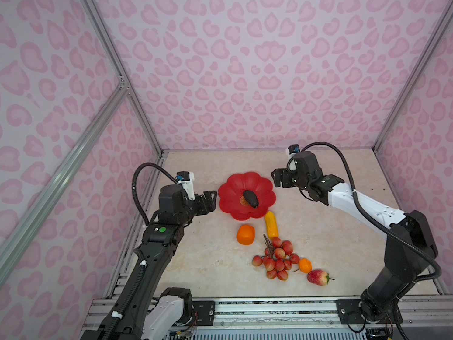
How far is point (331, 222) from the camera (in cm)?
97.8
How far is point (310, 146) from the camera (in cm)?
75.4
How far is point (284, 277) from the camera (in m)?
0.797
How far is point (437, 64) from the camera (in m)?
0.857
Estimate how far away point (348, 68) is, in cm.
94.2
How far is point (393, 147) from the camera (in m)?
1.140
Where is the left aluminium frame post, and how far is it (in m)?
(123, 79), 0.922 m
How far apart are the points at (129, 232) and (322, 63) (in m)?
1.084
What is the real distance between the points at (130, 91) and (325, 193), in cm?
88.9
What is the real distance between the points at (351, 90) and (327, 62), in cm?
18.2
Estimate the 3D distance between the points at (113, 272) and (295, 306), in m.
0.703
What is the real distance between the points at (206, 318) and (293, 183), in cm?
52.2
